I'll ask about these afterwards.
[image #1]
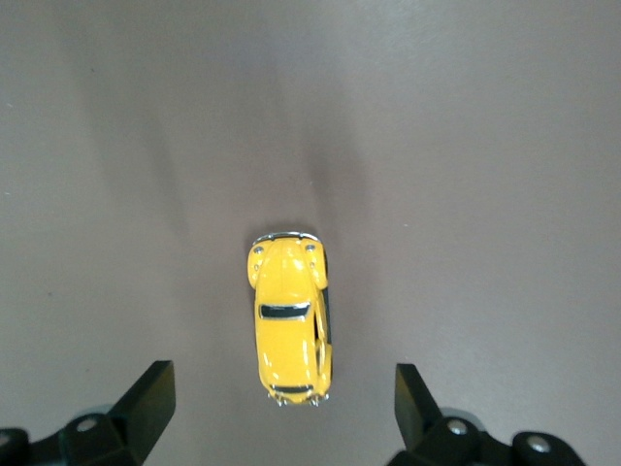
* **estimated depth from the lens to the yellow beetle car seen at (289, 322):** 20.6 centimetres
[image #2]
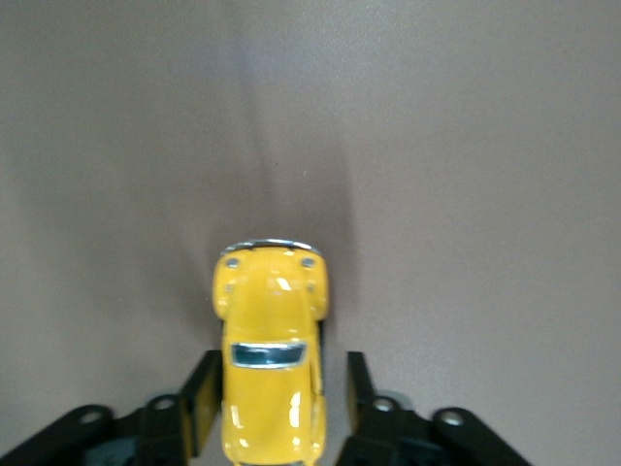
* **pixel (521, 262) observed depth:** 16.9 centimetres
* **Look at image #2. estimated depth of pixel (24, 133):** 15.2 centimetres
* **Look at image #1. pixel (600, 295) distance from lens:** 22.5 centimetres
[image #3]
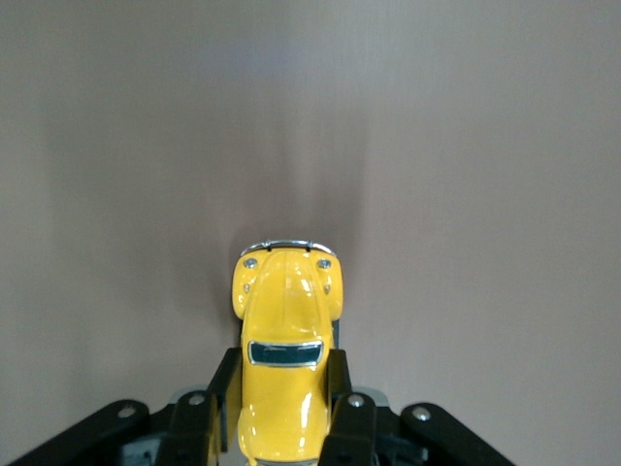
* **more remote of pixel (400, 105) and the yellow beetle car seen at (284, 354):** Pixel (400, 105)
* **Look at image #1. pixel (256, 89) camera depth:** 22.2 centimetres
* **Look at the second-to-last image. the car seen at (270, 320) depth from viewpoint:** 13.6 centimetres
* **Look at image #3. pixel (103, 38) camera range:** 15.5 centimetres
